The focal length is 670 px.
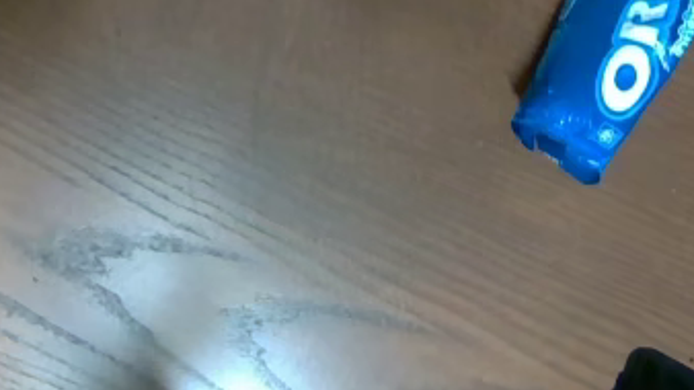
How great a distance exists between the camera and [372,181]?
339 mm

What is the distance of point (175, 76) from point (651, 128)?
23.9 centimetres

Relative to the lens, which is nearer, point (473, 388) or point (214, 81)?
point (214, 81)

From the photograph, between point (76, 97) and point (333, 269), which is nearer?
point (76, 97)

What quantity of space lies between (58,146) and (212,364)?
0.138 m

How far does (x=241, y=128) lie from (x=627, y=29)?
0.183 metres

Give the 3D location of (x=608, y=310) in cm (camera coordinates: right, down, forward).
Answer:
(13.5, 6.0, 36.3)

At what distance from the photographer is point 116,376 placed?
0.348 m

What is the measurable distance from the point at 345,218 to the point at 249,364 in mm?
93

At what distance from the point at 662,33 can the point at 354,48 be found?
137mm

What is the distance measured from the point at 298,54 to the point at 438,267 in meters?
0.130

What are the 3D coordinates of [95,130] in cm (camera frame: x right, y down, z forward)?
(-12.6, -3.2, 32.2)

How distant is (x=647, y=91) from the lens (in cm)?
30.7

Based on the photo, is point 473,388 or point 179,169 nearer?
point 179,169

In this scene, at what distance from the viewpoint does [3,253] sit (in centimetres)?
33.0

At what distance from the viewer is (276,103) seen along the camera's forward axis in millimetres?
327

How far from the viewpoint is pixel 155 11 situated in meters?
0.313

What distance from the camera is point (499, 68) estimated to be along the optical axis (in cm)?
33.3

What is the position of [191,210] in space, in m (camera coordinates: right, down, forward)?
(-0.079, 0.008, 0.334)

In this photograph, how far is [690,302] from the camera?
1.201 feet

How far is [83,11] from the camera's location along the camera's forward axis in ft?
1.015
